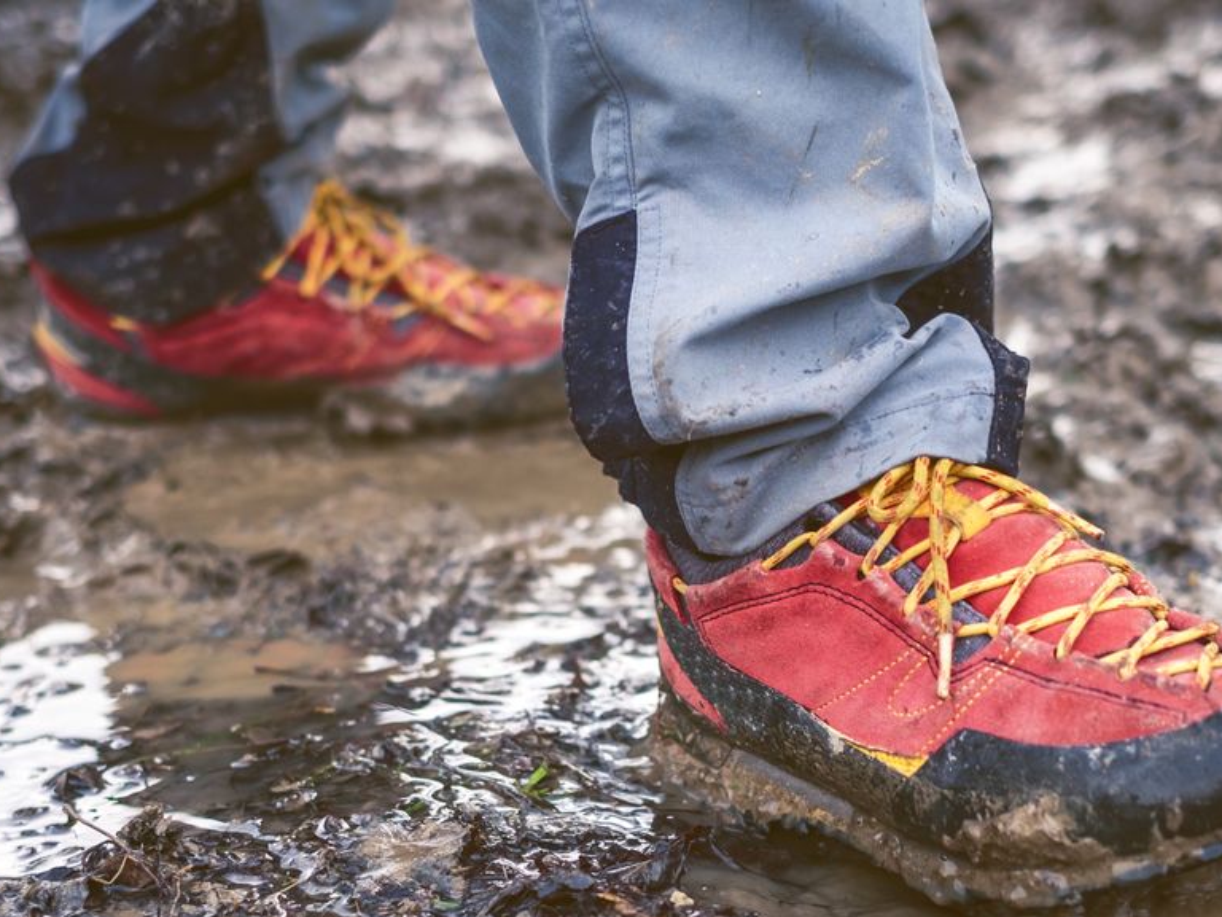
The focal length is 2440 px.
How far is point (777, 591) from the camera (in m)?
0.95
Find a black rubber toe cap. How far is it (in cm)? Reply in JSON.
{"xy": [1155, 769], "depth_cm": 85.8}
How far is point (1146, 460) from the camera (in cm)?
130.5
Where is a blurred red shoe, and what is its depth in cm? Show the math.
Position in the image: (326, 335)
Edge pixels: (37, 343), (559, 327)
Span in the image = √((559 - 37)² + (343 - 327)²) = 522 px
Physical span ≈ 30.0 cm
Depth = focal length · physical span / span in the image = 2440 · 30.0 / 522 = 140.2 cm
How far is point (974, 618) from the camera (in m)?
0.91
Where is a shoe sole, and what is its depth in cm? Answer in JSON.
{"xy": [909, 857], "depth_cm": 92.5}
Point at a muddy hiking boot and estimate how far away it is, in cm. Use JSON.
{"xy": [984, 696], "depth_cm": 89.7}
